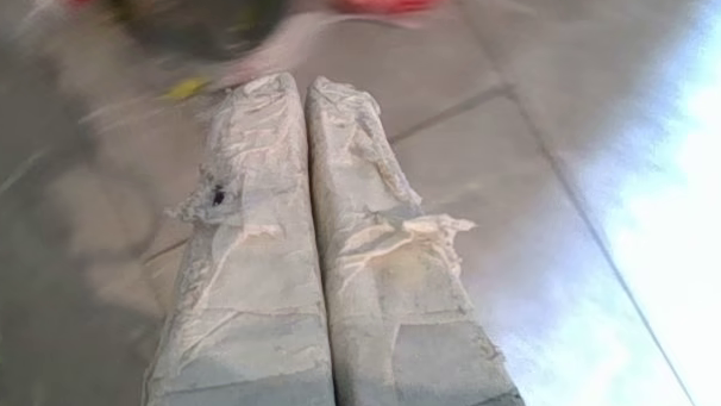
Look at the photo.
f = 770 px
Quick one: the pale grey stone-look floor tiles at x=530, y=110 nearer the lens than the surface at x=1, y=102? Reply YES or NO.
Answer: NO
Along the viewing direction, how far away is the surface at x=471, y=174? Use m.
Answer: 0.777
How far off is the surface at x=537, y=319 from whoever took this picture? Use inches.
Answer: 30.2
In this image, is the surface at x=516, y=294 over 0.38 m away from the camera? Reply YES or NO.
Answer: YES
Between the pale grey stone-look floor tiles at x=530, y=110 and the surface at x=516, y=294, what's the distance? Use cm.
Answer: 18.5
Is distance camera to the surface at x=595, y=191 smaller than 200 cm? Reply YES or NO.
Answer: YES
